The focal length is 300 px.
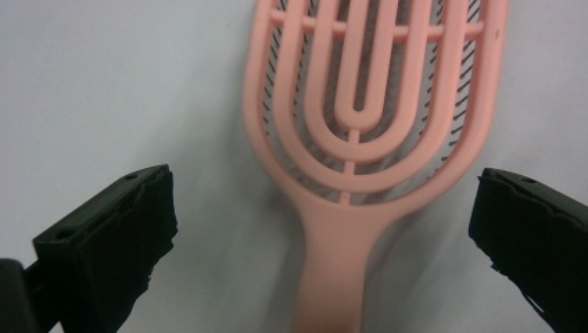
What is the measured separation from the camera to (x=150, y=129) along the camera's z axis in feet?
0.453

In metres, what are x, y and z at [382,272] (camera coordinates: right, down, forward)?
(0.034, 0.041, 0.117)

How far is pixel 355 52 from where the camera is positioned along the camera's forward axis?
0.307 ft

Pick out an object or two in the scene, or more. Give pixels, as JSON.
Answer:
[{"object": "brush", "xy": [368, 139]}]

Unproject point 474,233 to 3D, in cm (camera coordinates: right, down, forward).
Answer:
(5.1, 1.9, 8.4)

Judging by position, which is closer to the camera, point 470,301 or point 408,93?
point 408,93

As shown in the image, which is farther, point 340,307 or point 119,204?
point 340,307

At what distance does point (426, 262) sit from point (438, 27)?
0.083 m

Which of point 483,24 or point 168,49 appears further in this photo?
point 168,49

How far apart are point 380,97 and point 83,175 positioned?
138mm

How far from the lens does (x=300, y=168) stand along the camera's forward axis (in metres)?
0.097

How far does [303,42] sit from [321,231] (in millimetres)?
63

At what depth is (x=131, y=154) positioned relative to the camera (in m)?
0.139

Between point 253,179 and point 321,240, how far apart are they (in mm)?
45

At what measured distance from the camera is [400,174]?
9.1 cm

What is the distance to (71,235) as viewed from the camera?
0.190 ft

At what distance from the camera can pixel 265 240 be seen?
0.125m

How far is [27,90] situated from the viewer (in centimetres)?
15.1
